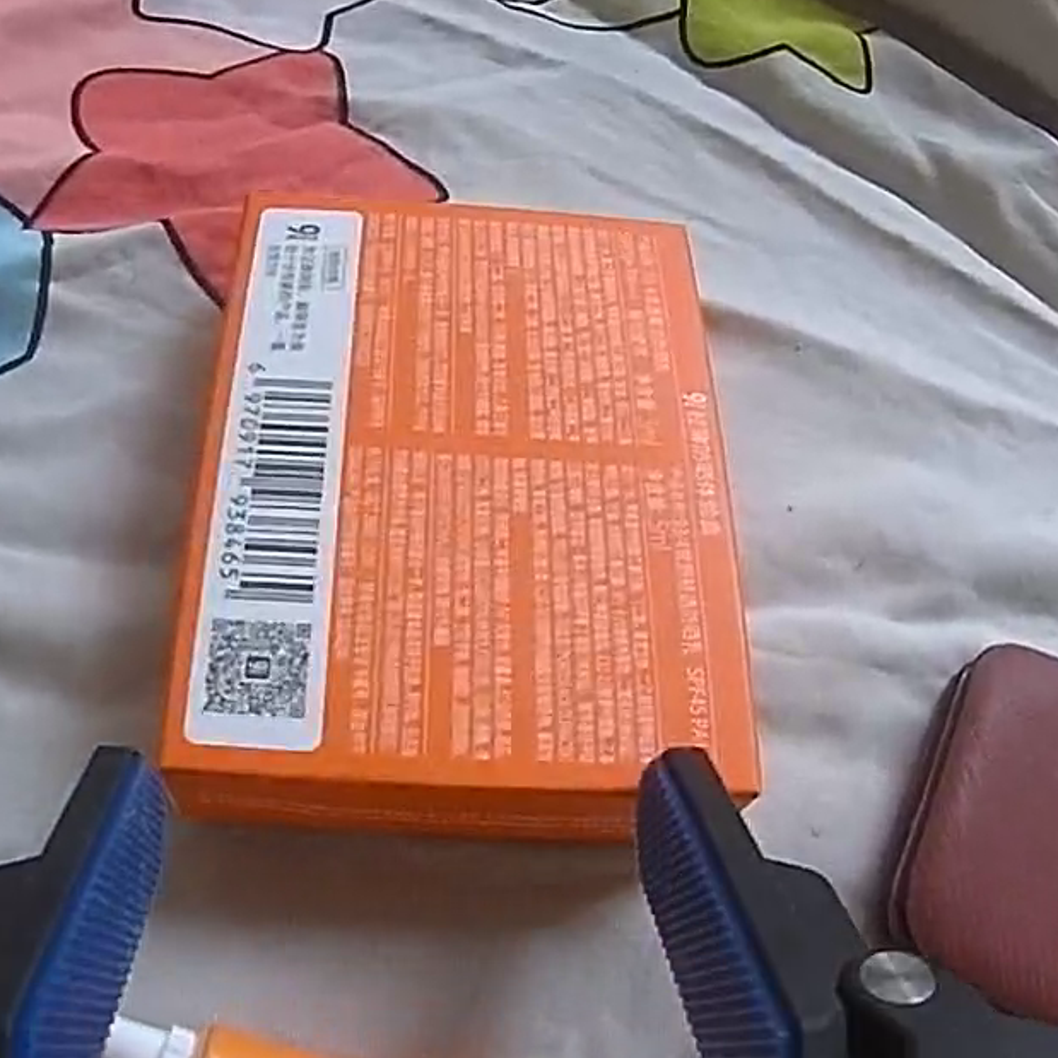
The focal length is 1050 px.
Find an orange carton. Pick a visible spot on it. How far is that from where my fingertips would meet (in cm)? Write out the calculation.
Where the fingertips would meet: at (406, 800), depth ≈ 12.9 cm
Orange carton: at (457, 595), depth ≈ 13.4 cm
Ahead = object depth - fingertip depth = 13.4 - 12.9 = 0.5 cm
Right of the fingertips ≈ 0.6 cm
Down from the fingertips ≈ -2.6 cm
Distance = sqrt(ahead^2 + right^2 + down^2) = sqrt(0.5^2 + 0.6^2 + (-2.6)^2) = 2.7 cm
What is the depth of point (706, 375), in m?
0.155
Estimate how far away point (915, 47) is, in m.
0.230
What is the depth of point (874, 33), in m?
0.230
